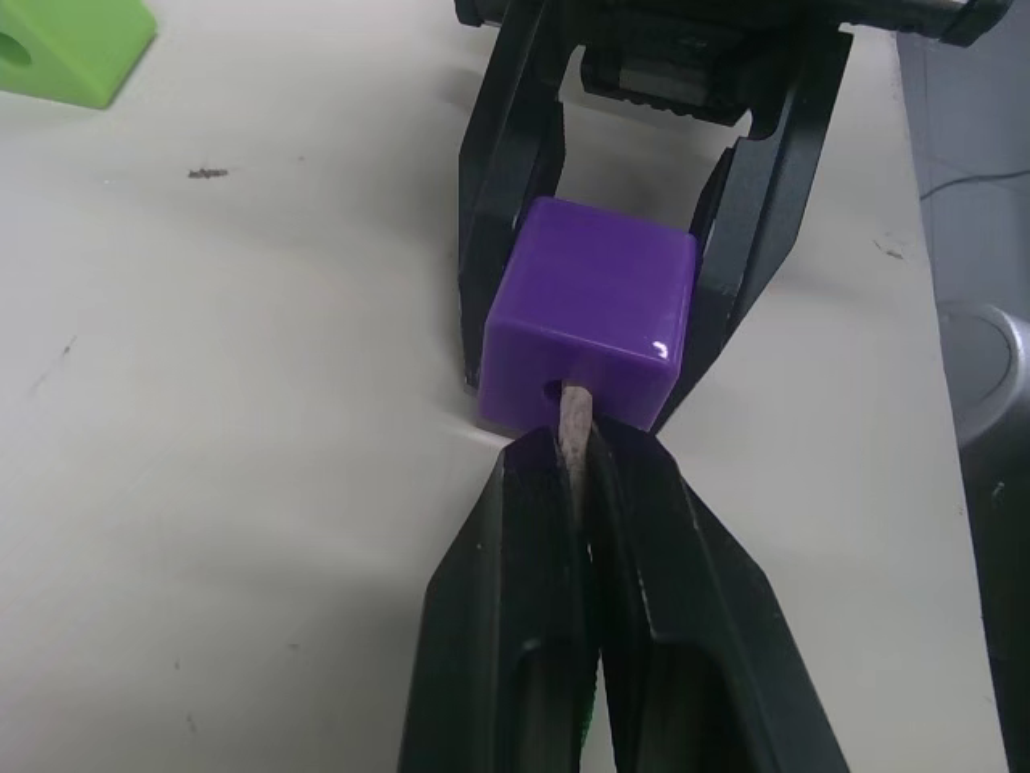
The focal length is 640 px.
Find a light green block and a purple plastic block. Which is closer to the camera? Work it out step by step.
Light green block: pixel (66, 49), depth ≈ 12.1 cm
Purple plastic block: pixel (591, 301), depth ≈ 9.2 cm
Compare the depths: 9.2 < 12.1
Closer to the camera: purple plastic block
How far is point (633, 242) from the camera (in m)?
0.099
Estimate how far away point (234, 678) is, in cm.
8.4
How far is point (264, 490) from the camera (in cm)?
9.6
